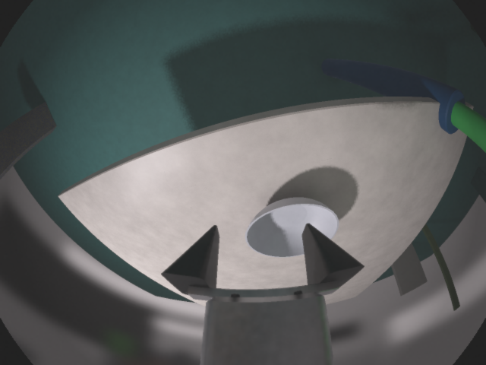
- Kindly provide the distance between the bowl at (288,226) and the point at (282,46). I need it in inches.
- around 29.2 in
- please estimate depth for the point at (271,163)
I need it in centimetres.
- around 23.7 cm
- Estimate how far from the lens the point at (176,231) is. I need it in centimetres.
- around 36.3 cm
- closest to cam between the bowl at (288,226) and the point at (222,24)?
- the bowl at (288,226)
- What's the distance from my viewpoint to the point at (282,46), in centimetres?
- around 58.7 cm
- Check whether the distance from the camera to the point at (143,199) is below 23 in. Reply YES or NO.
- YES
